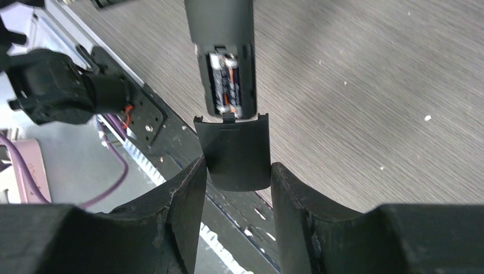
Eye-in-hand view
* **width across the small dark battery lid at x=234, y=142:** 3.7 cm
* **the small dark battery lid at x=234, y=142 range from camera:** 13.0 cm
